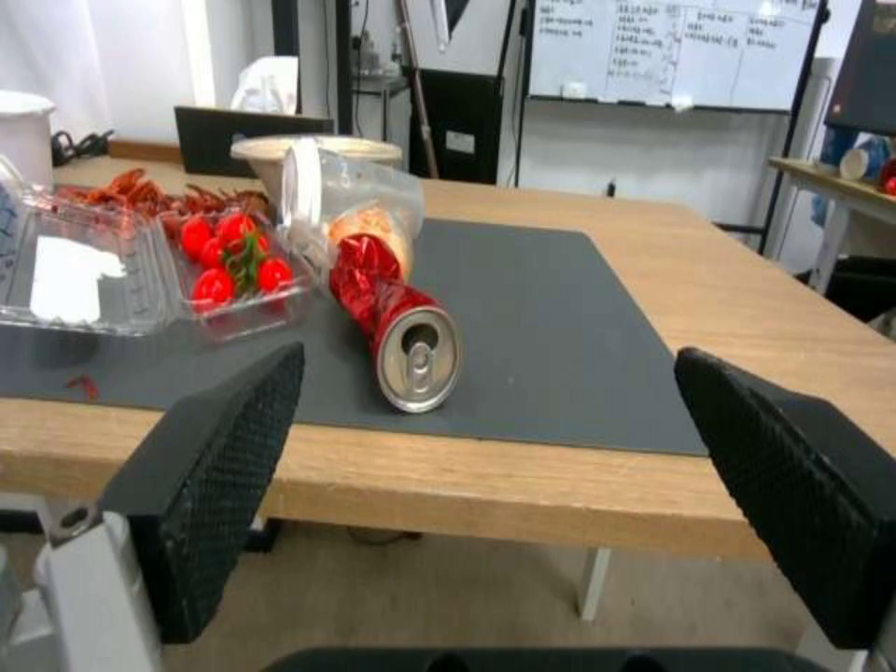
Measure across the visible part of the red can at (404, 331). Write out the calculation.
Actual size ≈ 13.3 cm
Edges: (357, 235), (440, 402)
Apparent size = √((440 − 357)² + (402 − 235)²) = 186 px
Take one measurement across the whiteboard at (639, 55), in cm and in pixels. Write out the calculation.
Actual size ≈ 143.1 cm
Edges: (531, 55), (805, 55)
Apparent size = 805 − 531 = 274 px
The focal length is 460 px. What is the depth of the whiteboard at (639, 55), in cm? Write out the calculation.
Distance from the camera = focal length × actual size / apparent size = 460 × 143.1 / 274 = 240.2 cm
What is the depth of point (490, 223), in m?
0.663
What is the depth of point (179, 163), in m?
0.783
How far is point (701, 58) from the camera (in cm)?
235.6
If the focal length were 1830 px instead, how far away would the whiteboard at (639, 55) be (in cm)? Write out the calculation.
Distance from the camera = focal length × actual size / apparent size = 1830 × 143.1 / 274 = 955.7 cm
